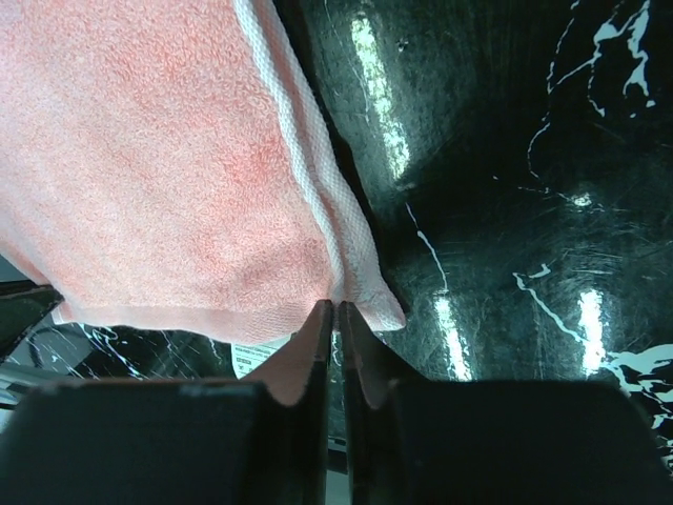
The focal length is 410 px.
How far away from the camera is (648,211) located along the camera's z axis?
99 millimetres

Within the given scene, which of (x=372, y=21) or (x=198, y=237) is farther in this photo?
(x=198, y=237)

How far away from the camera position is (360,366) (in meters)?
0.089

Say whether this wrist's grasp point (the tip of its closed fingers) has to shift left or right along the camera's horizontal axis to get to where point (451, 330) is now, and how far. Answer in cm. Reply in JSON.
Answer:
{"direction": "right", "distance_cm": 4.2}

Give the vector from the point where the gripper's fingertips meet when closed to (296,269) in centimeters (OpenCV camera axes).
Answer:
(-1.5, -1.5, 0.6)

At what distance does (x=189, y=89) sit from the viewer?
12.6 cm

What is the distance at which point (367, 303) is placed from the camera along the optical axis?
0.495ft

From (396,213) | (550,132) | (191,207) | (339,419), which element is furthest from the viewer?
(339,419)

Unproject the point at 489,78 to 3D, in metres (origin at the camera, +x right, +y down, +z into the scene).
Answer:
(0.035, -0.042, 0.096)

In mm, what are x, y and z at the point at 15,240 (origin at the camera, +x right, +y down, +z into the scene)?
(-187, -10, 234)

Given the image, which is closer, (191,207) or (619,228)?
(619,228)

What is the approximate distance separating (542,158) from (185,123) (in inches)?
4.24

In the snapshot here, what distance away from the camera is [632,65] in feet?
0.276

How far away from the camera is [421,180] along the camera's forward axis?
0.120 meters

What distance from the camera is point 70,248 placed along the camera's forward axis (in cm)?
21.7

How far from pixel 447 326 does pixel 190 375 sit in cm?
19.6

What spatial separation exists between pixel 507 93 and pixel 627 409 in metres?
0.084

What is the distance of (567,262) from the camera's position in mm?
116

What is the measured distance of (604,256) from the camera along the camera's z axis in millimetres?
110

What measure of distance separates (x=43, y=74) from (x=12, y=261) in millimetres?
159

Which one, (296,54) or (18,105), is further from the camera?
(18,105)

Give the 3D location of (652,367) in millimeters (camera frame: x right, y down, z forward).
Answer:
(96, 34, 125)

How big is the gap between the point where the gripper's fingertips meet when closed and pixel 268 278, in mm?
33

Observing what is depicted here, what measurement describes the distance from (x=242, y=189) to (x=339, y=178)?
3.7 centimetres

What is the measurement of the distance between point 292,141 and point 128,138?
70 millimetres

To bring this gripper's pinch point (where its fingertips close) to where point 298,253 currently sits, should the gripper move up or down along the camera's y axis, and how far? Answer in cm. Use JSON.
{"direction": "up", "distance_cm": 2.1}

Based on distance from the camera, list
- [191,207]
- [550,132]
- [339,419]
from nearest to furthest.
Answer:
[550,132]
[191,207]
[339,419]
